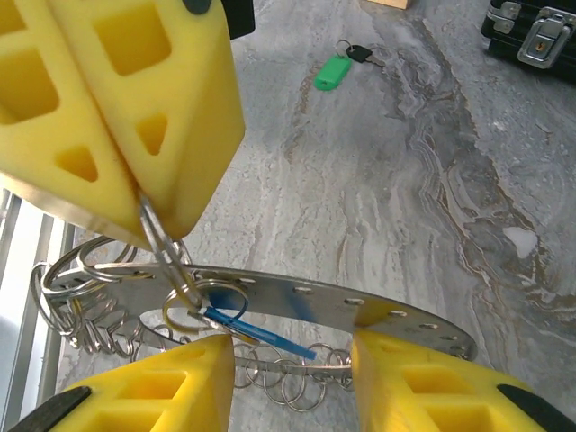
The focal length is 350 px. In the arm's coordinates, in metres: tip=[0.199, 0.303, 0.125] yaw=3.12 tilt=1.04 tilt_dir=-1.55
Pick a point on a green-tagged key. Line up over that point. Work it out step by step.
Green-tagged key: at (333, 72)
Where the gripper would land: (307, 399)
Error right in the image ≈ 0.034 m
Error up in the image ≈ 0.260 m
Image right, in the arm's axes = (cos(yaw), sin(yaw)) = (cos(3.12), sin(3.12)) = (-1.000, 0.022)
Image up, in the arm's axes = (-sin(yaw), cos(yaw)) = (-0.022, -1.000)
Move = error right * image right + error up * image up = 0.034 * (-1.000, 0.022) + 0.260 * (-0.022, -1.000) = (-0.040, -0.259) m
Goal = tip + move = (0.199, 0.303) + (-0.040, -0.259) = (0.159, 0.044) m
Length of the move = sqrt((-0.040)^2 + (-0.259)^2) = 0.262 m
Lined up to begin with (within 0.02 m)? 0.262 >= 0.02, so no
